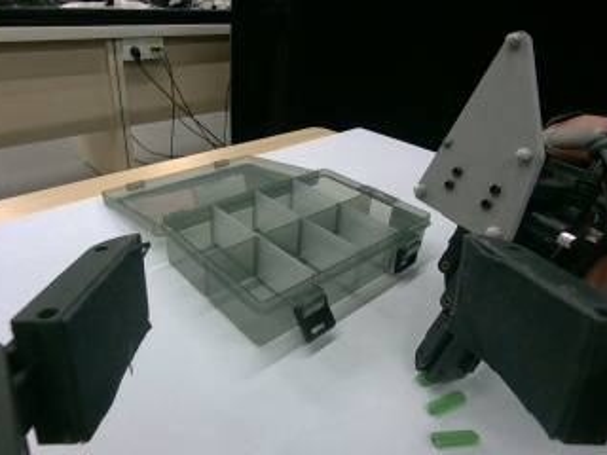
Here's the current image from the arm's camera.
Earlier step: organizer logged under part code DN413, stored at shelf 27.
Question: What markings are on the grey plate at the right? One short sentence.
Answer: It has several small black holes or screws and light round fasteners near its corners.

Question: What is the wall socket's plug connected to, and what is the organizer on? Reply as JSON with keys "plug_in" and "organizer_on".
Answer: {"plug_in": "power outlet", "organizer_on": "white-covered table"}

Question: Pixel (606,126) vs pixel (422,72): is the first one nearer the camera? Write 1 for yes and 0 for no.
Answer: 1

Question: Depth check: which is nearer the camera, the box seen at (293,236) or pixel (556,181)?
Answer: Pixel (556,181), I think.

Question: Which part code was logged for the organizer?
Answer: Part code DN413

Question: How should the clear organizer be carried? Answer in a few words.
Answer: Level, with the lid latched

